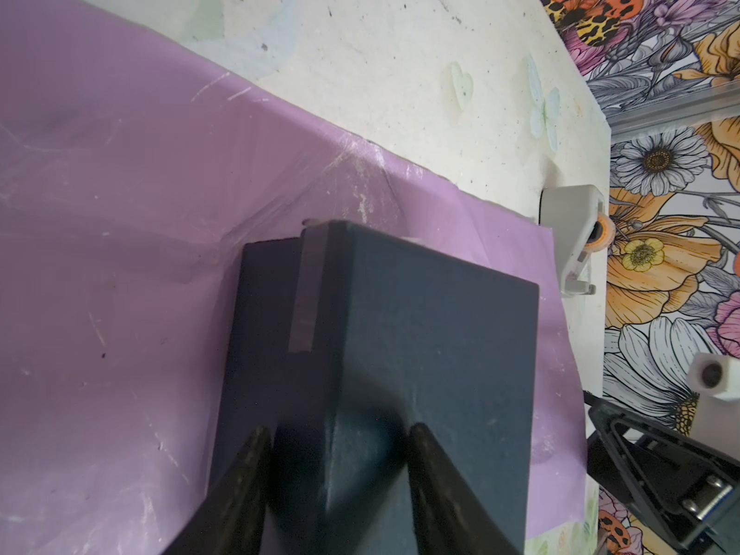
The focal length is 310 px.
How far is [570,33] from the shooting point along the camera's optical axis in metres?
0.474

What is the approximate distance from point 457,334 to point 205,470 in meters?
0.114

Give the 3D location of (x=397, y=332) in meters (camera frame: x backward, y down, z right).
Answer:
(-0.094, 0.015, 0.008)

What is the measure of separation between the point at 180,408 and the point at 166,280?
0.048 m

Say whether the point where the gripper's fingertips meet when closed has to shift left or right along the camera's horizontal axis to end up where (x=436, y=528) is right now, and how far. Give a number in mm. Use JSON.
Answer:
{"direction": "right", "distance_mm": 24}

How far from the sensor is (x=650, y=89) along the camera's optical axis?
58.8cm

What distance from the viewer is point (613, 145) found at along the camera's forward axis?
688mm

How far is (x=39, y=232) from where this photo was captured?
0.289 ft

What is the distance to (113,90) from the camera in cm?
10.0

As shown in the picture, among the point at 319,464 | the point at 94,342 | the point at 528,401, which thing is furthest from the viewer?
the point at 528,401

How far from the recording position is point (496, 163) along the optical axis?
30.5 centimetres

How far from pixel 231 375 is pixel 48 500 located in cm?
6.3

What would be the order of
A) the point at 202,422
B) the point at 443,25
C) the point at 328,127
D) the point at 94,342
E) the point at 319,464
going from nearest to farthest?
1. the point at 319,464
2. the point at 94,342
3. the point at 202,422
4. the point at 328,127
5. the point at 443,25

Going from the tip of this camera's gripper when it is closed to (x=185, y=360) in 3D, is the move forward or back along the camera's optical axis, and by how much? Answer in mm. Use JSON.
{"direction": "forward", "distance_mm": 25}

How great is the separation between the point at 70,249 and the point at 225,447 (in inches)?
3.38

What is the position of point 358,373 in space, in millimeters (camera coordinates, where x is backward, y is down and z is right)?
(-84, 24, -4)

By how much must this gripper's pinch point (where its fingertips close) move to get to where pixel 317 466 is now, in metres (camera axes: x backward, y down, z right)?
(0.017, -0.004, -0.003)

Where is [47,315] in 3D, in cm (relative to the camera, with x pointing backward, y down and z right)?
(-9.0, 1.1, -10.3)

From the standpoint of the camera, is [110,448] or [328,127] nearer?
[110,448]

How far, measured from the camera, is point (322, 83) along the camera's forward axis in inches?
6.41

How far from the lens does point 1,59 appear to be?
0.081 m

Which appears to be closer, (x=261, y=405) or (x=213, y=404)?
(x=261, y=405)

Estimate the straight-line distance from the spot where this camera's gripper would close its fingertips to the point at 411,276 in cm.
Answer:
5.3

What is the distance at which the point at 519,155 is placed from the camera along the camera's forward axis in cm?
34.0

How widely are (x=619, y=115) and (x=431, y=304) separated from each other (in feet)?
2.570

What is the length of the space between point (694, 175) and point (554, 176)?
1.287 feet

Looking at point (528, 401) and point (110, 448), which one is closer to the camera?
point (110, 448)
